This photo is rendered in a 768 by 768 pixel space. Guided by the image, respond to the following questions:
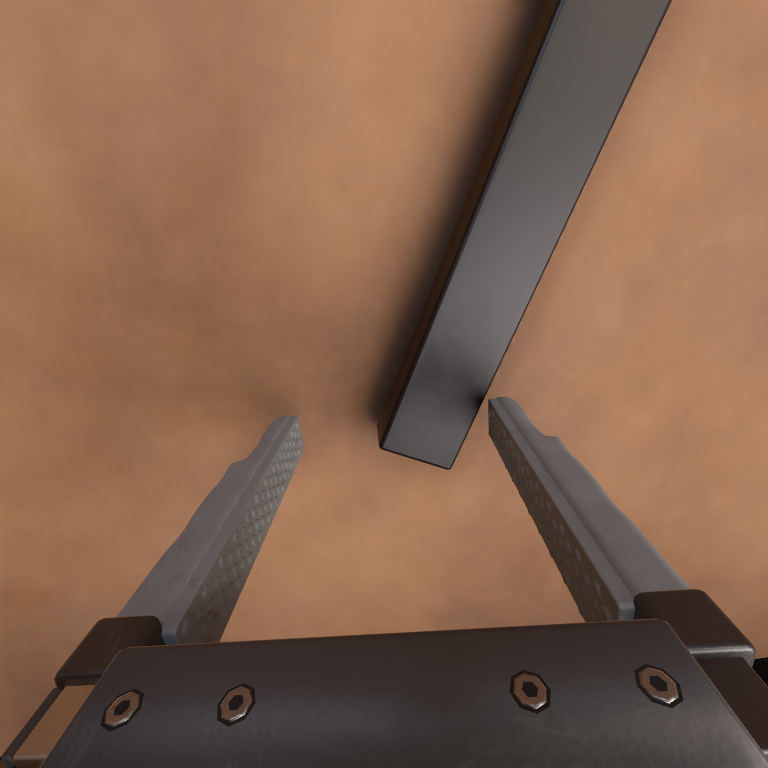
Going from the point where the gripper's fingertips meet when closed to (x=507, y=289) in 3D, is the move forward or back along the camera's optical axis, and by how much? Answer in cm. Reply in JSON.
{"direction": "back", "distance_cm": 1.8}

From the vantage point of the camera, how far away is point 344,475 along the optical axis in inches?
7.80

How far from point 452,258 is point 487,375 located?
49 millimetres

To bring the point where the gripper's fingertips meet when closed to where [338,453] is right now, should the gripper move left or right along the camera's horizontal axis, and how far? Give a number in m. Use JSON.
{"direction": "left", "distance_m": 0.027}

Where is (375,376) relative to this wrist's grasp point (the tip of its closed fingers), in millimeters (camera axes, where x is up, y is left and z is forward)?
(21, 8, 15)

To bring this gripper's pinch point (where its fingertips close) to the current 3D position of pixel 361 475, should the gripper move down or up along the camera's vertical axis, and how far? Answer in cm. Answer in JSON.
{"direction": "down", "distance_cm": 3.0}

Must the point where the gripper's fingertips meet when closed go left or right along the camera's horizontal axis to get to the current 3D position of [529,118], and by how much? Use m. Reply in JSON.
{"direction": "right", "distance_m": 0.045}

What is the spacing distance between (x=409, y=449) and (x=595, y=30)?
6.28 inches

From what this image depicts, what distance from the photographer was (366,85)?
0.147 metres

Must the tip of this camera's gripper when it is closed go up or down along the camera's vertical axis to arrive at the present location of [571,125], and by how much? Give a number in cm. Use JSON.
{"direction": "up", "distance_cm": 10.6}

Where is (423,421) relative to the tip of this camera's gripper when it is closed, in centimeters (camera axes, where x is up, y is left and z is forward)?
(0.2, -1.3, -0.3)

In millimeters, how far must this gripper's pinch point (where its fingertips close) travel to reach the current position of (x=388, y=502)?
59

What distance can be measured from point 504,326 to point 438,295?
29 mm

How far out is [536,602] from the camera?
0.762ft

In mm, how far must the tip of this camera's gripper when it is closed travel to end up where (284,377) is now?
56

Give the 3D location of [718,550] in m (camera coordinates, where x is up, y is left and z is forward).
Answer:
(-0.098, -0.197, 0.228)

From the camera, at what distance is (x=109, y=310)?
167 mm

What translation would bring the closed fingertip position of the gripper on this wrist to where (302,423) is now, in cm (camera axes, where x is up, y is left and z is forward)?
(-0.2, 4.4, 2.1)

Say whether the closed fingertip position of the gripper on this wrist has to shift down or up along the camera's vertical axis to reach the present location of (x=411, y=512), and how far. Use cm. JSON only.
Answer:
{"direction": "down", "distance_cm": 5.2}

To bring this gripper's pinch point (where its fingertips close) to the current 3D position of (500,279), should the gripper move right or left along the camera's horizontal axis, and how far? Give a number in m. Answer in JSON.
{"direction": "right", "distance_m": 0.040}
